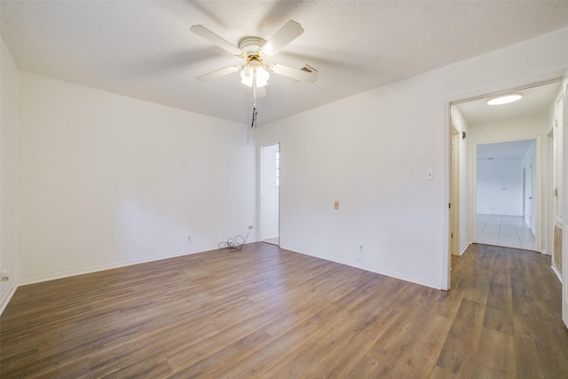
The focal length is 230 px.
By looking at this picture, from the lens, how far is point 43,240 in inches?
113

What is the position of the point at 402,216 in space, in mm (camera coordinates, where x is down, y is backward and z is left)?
(337, -2936, -1498)

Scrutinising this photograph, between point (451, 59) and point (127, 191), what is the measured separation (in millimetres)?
4473

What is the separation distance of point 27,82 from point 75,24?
1.56 m

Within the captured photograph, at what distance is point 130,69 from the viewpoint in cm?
266

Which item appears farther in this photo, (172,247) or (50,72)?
(172,247)

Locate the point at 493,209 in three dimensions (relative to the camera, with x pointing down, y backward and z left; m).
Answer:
(0.91, -10.30, -9.31)

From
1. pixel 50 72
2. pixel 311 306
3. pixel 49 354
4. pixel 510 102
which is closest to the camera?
pixel 49 354

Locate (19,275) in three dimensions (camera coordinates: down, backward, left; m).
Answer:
(1.01, -2.71, 3.08)

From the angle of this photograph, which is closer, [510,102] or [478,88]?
[478,88]

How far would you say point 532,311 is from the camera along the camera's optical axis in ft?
7.02

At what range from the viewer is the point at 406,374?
143cm

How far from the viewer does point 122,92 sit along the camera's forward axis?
10.9 ft

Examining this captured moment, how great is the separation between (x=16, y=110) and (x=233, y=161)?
9.70 feet

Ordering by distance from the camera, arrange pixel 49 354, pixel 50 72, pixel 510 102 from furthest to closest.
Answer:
pixel 510 102 → pixel 50 72 → pixel 49 354

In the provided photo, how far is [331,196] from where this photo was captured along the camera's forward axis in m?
3.73

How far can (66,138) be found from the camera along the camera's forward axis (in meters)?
3.01

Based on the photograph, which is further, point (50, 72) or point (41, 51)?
point (50, 72)

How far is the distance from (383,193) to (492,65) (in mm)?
1682

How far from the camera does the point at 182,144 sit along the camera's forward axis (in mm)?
4066

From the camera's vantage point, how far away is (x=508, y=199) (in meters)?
9.89

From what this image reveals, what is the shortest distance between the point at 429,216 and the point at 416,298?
931mm

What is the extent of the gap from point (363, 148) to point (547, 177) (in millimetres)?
3397
